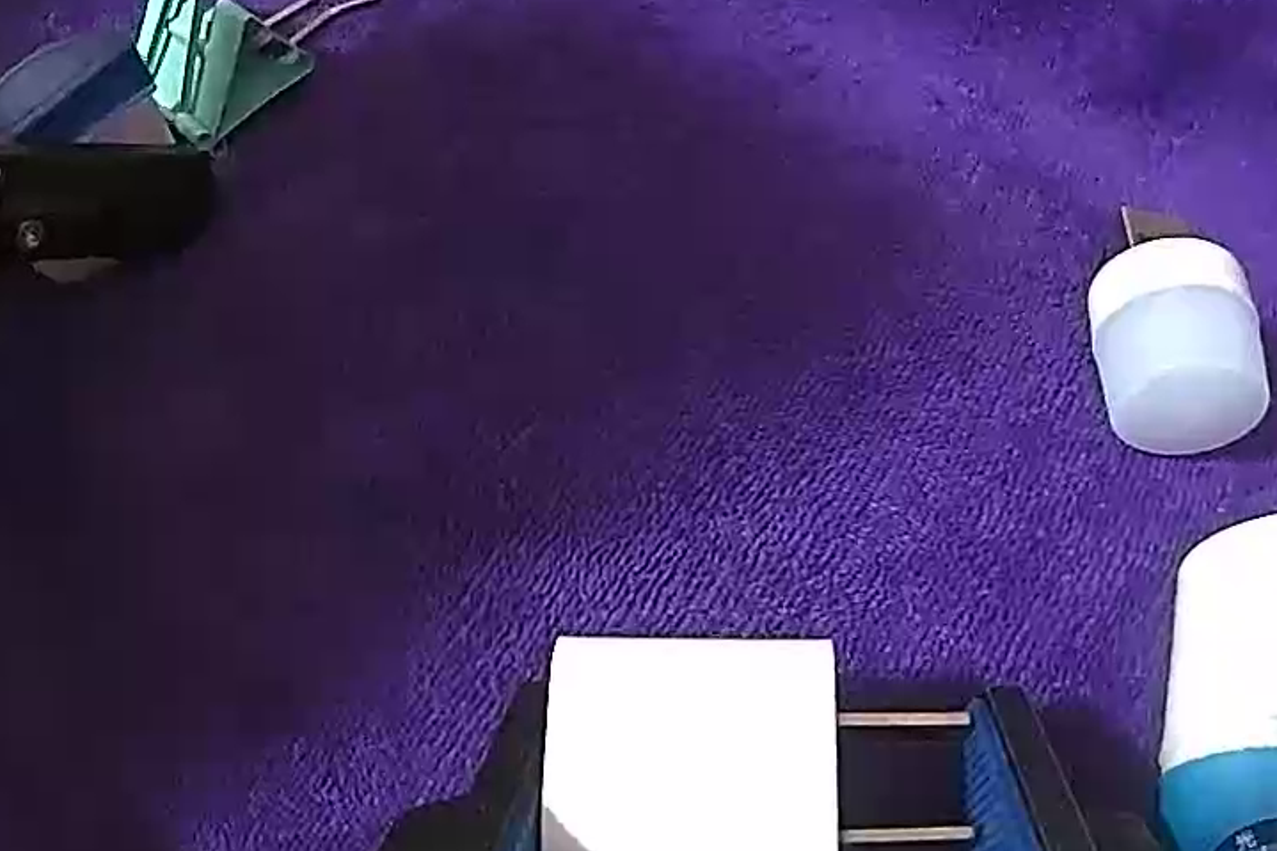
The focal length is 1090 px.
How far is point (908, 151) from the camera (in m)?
0.173
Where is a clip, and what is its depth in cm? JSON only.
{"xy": [208, 59], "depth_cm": 17.1}
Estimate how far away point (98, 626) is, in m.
0.132
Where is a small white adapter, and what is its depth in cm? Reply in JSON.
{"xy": [690, 775], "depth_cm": 10.0}
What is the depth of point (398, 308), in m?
0.158
